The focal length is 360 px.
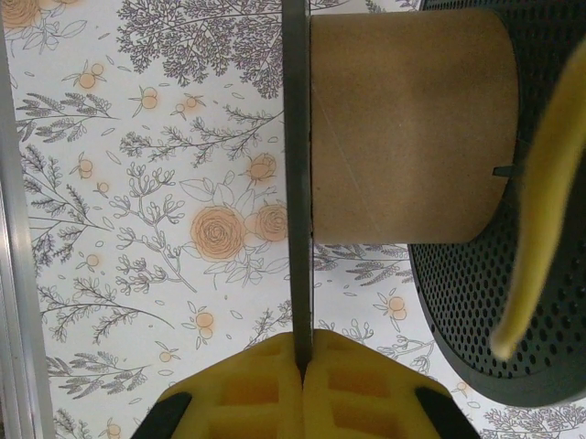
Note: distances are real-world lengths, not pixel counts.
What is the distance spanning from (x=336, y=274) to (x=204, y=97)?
0.155 metres

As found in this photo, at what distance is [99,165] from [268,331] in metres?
0.173

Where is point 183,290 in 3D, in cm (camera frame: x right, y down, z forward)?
(-8.3, 5.2, 26.1)

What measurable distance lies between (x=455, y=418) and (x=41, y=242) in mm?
301

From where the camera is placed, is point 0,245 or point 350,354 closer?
point 350,354

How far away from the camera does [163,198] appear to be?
256mm

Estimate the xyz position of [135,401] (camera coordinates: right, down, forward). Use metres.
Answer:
(-0.123, 0.140, 0.271)

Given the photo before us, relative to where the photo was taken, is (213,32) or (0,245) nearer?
(213,32)

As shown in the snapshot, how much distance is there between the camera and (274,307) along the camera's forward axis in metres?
0.258

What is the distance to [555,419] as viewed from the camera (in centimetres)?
25.3

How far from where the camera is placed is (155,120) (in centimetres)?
25.2

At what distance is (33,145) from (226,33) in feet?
0.535

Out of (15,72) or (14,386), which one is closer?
(15,72)

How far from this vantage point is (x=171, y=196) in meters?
0.256

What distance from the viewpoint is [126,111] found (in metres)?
0.252

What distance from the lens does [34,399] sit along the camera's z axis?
28.5 centimetres

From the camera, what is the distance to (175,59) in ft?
0.812

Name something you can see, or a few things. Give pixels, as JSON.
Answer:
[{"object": "cardboard core", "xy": [412, 128]}]
